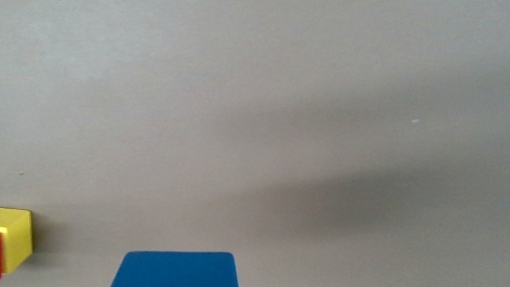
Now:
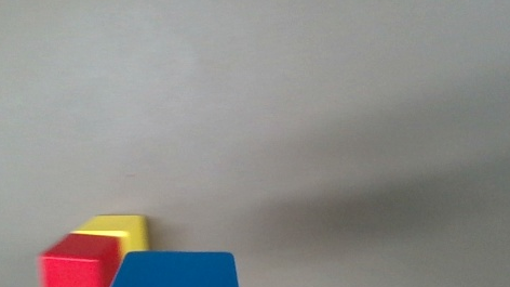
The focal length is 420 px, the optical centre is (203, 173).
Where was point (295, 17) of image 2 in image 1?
[176, 54]
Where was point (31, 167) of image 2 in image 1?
out of view
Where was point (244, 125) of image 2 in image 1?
[124, 142]
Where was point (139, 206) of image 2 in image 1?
[25, 203]
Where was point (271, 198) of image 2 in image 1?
[143, 210]
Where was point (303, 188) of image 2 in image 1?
[171, 205]
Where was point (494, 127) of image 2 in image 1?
[332, 173]
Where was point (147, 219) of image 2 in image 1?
[33, 215]
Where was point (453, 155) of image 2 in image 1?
[298, 192]
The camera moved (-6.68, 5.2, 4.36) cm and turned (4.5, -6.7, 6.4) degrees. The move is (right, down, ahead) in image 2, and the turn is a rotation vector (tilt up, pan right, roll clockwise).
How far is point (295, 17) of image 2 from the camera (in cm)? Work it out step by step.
In image 1: (176, 54)
Lens distortion: small
With the camera's turn undone = (176, 54) rotated by (-4.5, 6.7, -6.4) degrees = (214, 90)
Shift in x = 214 - 295 = -81 px
Pixels from centre = 214 - 203 = 11 px
Depth = (focal length * move right - pixels from centre * move ahead) / shift = (420 * (-6.68) - 11 * 4.36) / (-81) = (-2805.6 - 47.96) / (-81) = -2853.56 / (-81) = 35.2 cm
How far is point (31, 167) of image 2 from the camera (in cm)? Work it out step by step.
In image 1: out of view, so can't triangulate
Depth ~ 42.3 cm
